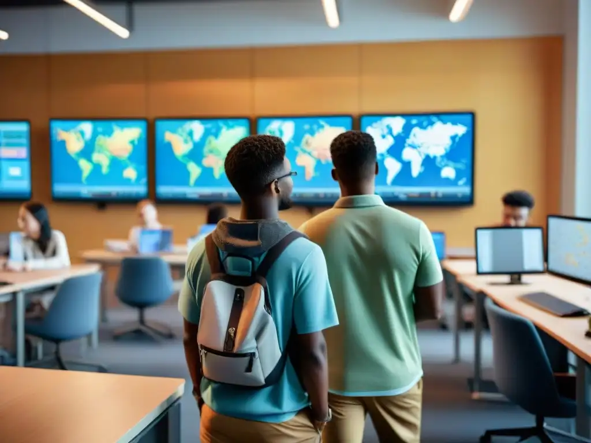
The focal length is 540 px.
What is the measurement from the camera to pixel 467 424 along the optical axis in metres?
3.25

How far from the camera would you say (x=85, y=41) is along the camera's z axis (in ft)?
22.7

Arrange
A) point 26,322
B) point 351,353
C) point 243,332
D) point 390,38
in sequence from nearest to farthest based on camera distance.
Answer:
point 243,332
point 351,353
point 26,322
point 390,38

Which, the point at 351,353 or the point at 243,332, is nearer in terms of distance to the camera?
the point at 243,332

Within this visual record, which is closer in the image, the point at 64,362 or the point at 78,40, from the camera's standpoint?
the point at 64,362

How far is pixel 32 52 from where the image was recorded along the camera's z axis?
7.05 meters

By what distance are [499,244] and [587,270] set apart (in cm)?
71

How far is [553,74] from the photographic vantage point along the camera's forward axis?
6176 mm

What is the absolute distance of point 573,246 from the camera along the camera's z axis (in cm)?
303

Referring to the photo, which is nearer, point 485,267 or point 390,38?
point 485,267

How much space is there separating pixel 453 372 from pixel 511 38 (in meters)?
4.02

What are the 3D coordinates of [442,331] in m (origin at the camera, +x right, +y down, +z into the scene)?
(1.49, 1.12, 5.52)

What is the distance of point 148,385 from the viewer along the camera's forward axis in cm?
167

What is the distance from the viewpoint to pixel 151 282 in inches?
195

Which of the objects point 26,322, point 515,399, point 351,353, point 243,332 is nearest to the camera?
point 243,332

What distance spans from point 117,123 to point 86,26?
4.37 ft

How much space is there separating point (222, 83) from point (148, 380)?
5.46 metres

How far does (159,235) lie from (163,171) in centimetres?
128

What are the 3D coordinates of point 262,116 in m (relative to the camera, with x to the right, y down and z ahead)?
(-0.39, -1.26, 6.56)

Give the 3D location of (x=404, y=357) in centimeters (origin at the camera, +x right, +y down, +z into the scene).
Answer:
(34, 43, 171)

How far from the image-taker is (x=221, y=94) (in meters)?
6.71

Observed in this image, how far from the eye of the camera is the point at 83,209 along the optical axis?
702cm

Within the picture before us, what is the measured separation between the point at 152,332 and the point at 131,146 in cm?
261
